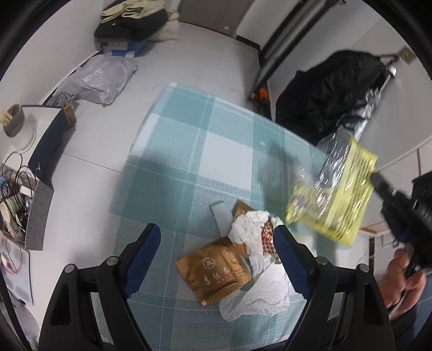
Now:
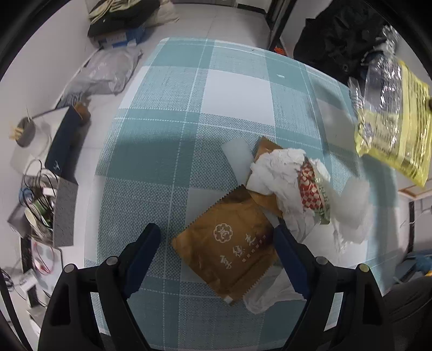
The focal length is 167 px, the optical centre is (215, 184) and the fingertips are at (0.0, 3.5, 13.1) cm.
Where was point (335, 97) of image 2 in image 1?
[302, 163]
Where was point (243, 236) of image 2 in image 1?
[221, 267]
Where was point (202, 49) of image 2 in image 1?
[203, 106]
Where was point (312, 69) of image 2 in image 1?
[289, 134]
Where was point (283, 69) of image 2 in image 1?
[265, 135]
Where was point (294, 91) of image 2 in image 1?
[270, 158]
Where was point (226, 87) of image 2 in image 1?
[219, 152]
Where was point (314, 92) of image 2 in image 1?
[286, 159]
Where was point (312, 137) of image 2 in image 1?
[276, 200]
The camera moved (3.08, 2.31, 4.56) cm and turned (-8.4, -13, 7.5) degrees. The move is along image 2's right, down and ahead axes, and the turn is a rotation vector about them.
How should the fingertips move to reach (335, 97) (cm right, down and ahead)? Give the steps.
In image 1: (302, 163)
Lens distortion: too large to triangulate
Depth ~ 16.1 cm
Right of the camera ~ 16.6 cm
Down from the camera ~ -11.9 cm
From the fingertips = (right, down, depth) - fingertips = (16.6, -11.9, 16.1) - (0.0, 3.5, 13.1) = (16.6, -15.4, 3.0) cm
Between the fingers? no
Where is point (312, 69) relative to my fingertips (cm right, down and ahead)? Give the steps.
In image 1: (289, 134)
Lens distortion: too large to triangulate
Depth ~ 16.8 cm
Right of the camera ~ 14.1 cm
Down from the camera ~ -16.7 cm
From the fingertips = (right, down, depth) - fingertips = (14.1, -16.7, 16.8) - (0.0, 3.5, 13.1) = (14.1, -20.2, 3.7) cm
Between the fingers? no
